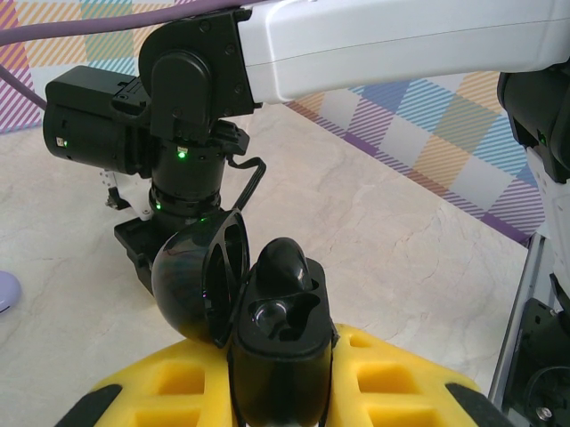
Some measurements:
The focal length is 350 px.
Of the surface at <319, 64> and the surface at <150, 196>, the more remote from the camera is the surface at <150, 196>.
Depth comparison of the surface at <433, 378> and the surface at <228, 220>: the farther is the surface at <228, 220>.
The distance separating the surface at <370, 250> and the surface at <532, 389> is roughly 24.3 centimeters.
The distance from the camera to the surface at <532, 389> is 38.5 centimeters.
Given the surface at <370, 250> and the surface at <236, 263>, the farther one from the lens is the surface at <370, 250>.
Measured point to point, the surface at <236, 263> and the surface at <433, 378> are 5.4 centimeters apart.
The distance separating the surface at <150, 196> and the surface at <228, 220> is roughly 22.9 centimeters.
